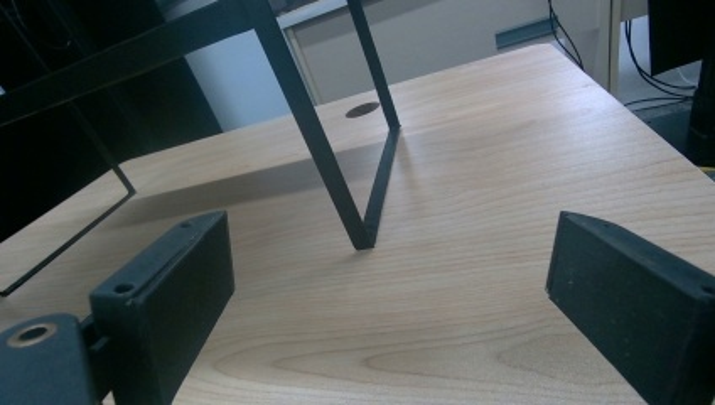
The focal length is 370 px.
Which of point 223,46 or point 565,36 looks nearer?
point 565,36

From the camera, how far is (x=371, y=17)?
4.837 ft

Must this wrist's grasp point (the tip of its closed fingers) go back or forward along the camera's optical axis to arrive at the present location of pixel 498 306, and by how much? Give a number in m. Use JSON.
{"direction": "forward", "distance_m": 0.055}

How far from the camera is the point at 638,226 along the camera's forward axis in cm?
17.9

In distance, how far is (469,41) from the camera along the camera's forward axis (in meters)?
1.463

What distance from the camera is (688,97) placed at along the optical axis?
141.4 cm

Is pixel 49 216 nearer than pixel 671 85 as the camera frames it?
Yes

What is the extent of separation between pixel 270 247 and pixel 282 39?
0.157 m

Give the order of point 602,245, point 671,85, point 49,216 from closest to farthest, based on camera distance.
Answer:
point 602,245
point 49,216
point 671,85

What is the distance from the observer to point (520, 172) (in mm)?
252

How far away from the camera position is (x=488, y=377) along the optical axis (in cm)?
14.2

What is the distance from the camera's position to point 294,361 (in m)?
0.180

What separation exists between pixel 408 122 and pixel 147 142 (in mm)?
1565

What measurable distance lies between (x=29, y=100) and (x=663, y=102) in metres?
1.896

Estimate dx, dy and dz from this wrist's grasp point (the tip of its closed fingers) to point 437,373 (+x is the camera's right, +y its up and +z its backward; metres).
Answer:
(0.024, -0.064, -0.038)

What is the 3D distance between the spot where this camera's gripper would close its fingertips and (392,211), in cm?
15.2

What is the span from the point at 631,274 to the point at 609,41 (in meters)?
1.667

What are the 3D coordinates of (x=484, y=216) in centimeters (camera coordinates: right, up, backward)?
(7.8, -0.9, -22.5)

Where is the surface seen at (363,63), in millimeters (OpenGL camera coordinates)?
(28, 606, -1600)

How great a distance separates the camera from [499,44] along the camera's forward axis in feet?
4.744

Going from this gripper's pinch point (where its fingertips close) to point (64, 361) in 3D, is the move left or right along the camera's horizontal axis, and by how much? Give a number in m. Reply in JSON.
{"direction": "left", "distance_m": 0.048}

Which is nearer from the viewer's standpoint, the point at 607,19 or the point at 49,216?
the point at 49,216

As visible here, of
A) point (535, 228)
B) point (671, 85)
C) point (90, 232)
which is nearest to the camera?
point (535, 228)

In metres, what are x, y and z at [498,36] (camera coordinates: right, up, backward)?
(0.556, 0.652, -1.435)

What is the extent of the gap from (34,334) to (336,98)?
1727mm

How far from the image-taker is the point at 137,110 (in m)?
1.644

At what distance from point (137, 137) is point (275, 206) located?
1.535 metres
